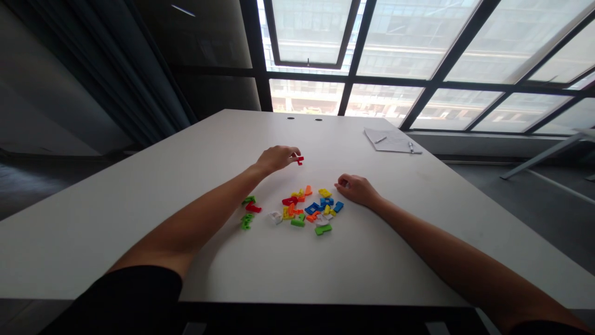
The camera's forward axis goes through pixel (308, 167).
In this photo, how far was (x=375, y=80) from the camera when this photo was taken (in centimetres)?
132.9

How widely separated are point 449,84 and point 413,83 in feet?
1.185

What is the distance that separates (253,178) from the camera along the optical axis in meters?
0.327

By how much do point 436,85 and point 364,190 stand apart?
188.9cm

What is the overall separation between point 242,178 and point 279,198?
0.135 metres

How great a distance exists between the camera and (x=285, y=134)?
1407 millimetres

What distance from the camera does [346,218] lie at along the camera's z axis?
0.361m

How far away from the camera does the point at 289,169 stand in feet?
1.621

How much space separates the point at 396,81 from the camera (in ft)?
4.554

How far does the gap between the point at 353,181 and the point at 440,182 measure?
364mm

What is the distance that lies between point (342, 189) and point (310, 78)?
1.462 meters

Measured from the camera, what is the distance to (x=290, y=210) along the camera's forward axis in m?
0.349

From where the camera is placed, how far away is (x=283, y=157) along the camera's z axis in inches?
15.46

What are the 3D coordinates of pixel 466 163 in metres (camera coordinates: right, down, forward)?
(1.967, -0.062, 1.814)

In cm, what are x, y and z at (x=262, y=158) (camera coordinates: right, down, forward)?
(-12.5, -3.3, 39.1)

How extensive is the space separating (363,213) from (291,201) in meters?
0.192

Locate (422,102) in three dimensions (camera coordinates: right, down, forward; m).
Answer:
(1.185, -0.905, 1.520)

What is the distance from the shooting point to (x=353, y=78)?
1.268m
